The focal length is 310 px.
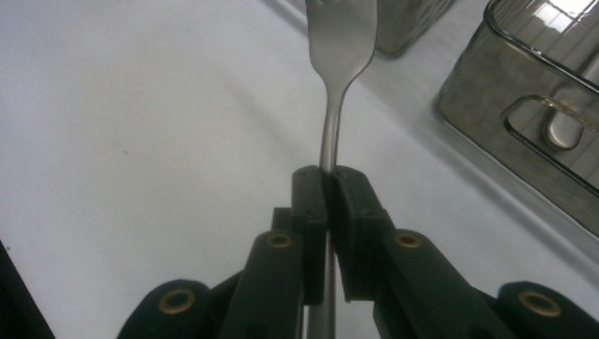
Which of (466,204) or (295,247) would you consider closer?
(295,247)

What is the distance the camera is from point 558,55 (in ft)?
0.615

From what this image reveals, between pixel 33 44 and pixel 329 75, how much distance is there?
27.2 cm

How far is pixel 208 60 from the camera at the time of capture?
217 mm

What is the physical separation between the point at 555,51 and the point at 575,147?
0.205 feet

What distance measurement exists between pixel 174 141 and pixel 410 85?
0.158 m

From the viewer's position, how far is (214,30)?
0.223 metres

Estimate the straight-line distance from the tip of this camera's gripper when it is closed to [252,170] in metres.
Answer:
0.090

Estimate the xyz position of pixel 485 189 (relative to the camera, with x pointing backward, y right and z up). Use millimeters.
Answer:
(-174, 106, -12)

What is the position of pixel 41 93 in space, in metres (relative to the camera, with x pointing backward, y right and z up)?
(-0.226, -0.191, 0.056)

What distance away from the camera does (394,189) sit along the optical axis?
0.593 ft

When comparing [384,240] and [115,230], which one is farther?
[115,230]

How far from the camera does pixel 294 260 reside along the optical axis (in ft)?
0.202

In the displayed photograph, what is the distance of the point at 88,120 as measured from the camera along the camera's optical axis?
21.6cm

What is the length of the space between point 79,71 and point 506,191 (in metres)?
0.299

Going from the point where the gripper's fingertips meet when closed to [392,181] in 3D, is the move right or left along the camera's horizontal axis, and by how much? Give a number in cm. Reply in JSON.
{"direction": "right", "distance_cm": 4.6}

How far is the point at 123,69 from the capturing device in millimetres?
223

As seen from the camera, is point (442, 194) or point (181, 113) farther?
point (181, 113)

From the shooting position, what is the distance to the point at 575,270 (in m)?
0.159

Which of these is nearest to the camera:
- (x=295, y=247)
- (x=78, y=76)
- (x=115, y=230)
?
(x=295, y=247)

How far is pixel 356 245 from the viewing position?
0.072 meters

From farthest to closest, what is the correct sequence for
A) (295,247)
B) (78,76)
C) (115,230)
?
(78,76)
(115,230)
(295,247)

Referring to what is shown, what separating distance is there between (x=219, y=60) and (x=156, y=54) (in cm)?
5.0

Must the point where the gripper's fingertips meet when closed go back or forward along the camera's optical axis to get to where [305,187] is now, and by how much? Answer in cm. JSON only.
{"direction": "back", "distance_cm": 2.7}

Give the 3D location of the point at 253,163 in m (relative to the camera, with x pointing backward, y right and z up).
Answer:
(-0.195, -0.029, 0.004)

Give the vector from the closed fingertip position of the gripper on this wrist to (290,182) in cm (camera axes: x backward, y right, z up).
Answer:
(-7.7, -1.4, -0.2)

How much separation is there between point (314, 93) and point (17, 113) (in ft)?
0.716
